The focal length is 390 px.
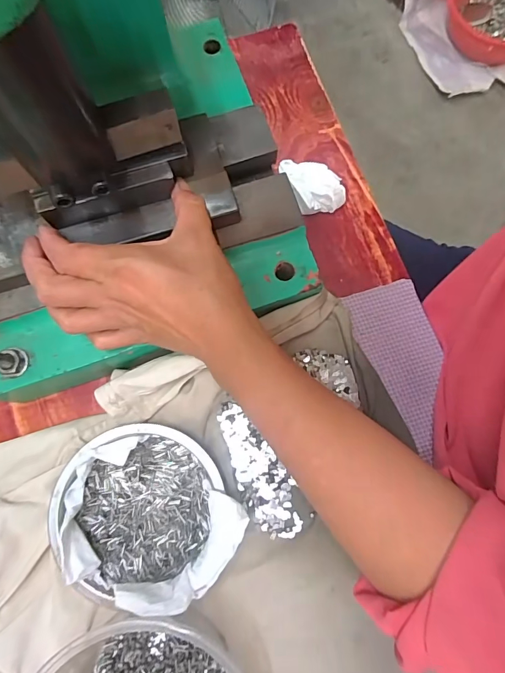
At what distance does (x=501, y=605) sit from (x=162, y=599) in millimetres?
198

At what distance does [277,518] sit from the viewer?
29.8cm

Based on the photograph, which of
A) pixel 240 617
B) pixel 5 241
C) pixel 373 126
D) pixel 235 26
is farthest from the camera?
pixel 373 126

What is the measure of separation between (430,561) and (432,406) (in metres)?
0.154

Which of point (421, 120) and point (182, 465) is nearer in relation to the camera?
point (182, 465)

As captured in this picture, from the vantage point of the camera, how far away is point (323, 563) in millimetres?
296

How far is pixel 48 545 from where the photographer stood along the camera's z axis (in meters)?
0.289

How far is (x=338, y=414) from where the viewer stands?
22.4 cm

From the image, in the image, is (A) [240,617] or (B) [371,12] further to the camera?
(B) [371,12]

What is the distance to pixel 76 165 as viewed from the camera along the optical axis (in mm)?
211

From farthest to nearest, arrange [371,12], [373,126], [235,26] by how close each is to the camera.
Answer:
[371,12]
[373,126]
[235,26]

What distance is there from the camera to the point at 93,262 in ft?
0.727

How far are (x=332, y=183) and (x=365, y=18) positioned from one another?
1.438 metres

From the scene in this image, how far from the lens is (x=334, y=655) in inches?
11.00

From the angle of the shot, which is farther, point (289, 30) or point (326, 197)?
point (289, 30)

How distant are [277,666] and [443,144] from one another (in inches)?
55.23

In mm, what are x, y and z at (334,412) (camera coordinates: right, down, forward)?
(47, 43, 224)

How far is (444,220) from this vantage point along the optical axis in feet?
3.785

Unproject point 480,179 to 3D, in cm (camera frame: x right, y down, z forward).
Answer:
(70.6, -48.6, 121.2)

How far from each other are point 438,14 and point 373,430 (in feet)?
5.521

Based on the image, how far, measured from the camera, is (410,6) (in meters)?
1.300

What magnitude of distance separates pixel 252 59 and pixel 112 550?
0.463 m

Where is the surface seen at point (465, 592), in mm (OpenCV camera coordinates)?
(94, 113, 173)
